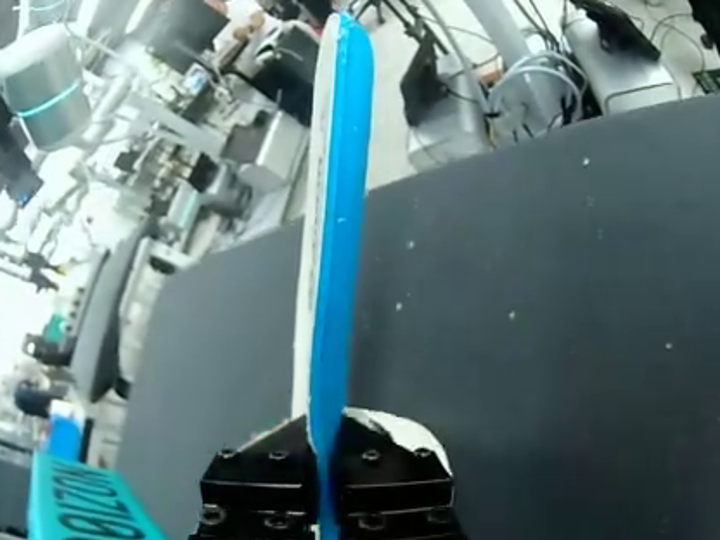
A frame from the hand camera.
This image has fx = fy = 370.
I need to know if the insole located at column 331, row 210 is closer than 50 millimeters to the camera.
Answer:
No.
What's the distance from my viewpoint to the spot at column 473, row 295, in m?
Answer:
Approx. 0.195 meters.
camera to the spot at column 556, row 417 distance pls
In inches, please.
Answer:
Approx. 5.4 inches.
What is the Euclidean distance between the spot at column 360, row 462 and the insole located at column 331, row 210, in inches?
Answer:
Approx. 2.4 inches.
